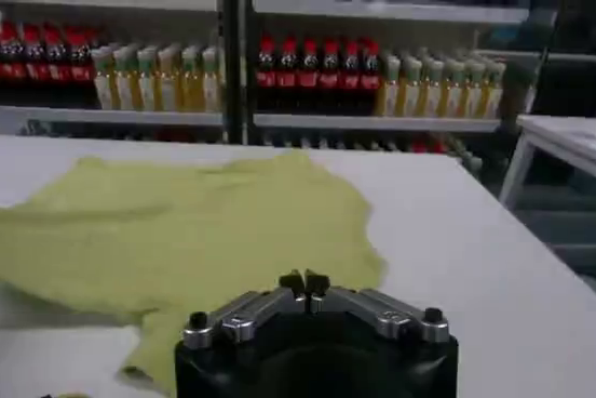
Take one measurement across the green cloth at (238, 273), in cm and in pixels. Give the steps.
True size ≈ 40.1 cm
Endpoints: (2, 280), (380, 269)
Size in the image = √((380 − 2)² + (280 − 269)²) = 378 px
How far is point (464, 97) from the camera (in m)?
1.25
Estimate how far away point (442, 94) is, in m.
1.24
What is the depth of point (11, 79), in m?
1.18
